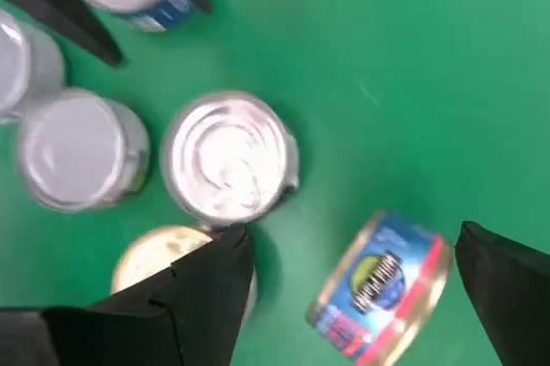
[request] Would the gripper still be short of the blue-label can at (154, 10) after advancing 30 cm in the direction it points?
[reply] no
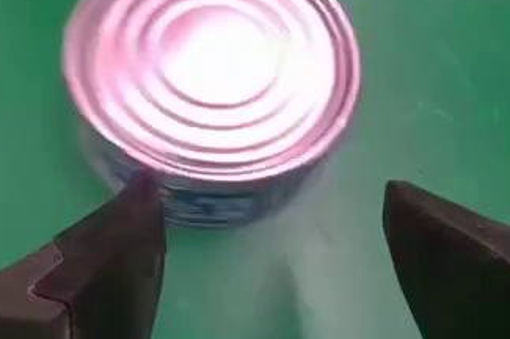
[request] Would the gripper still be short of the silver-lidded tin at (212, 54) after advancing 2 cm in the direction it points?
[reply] yes
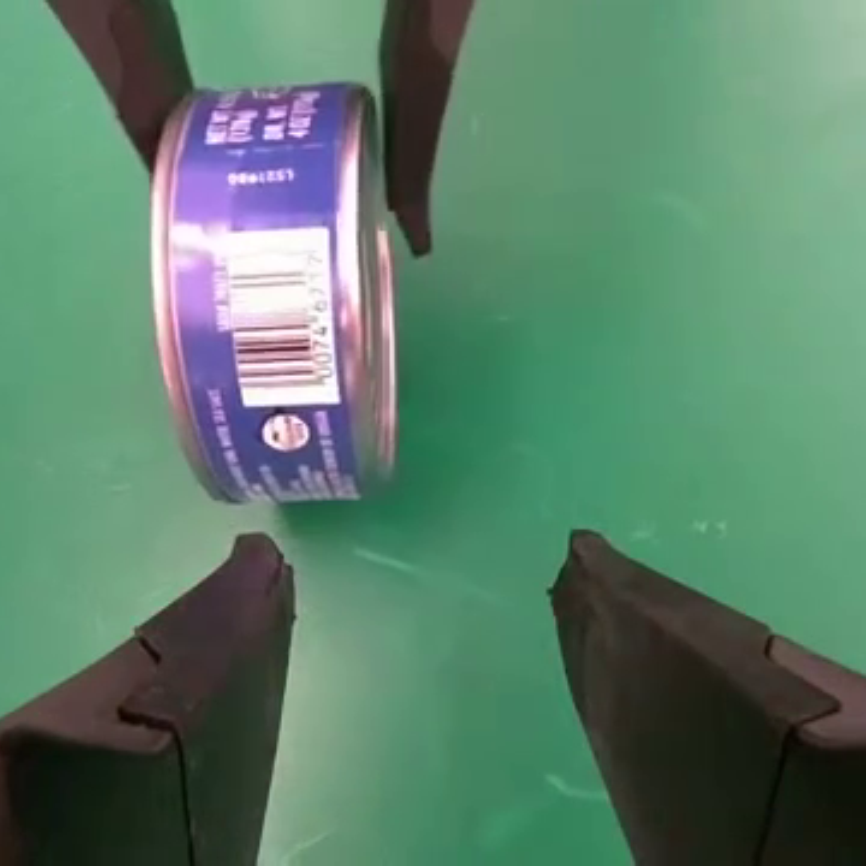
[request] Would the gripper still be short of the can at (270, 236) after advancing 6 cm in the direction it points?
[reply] no
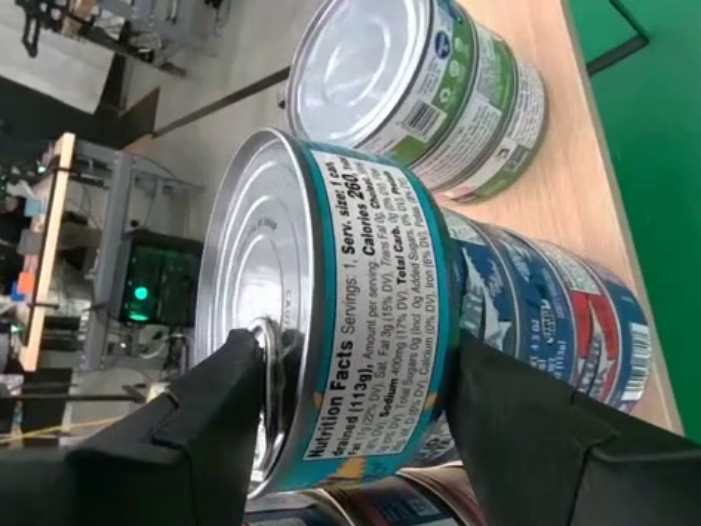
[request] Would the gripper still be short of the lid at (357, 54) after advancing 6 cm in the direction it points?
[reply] yes
